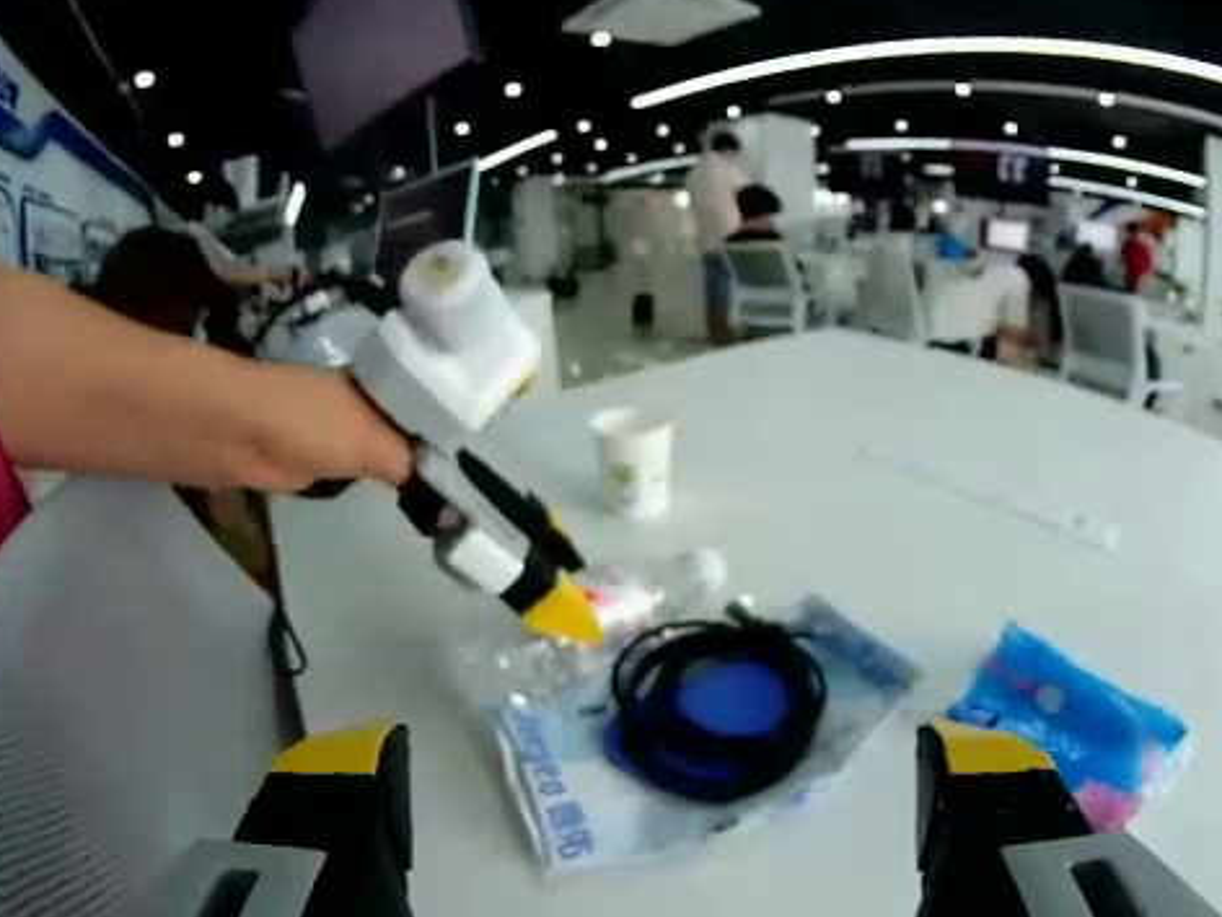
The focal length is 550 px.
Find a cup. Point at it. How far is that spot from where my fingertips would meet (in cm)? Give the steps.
Where the fingertips would meet: pixel (700, 717), depth ≈ 12.8 cm
Cup: pixel (635, 436), depth ≈ 44.5 cm
Forward = object depth - fingertip depth = 44.5 - 12.8 = 31.7 cm
Right of the fingertips ≈ -2.7 cm
Down from the fingertips ≈ -10.1 cm
Total distance = √(forward² + right² + down²) = √(31.7² + (-2.7)² + (-10.1)²) = 33.4 cm
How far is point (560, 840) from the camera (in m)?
0.200
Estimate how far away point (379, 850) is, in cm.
6.6
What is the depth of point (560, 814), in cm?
21.0
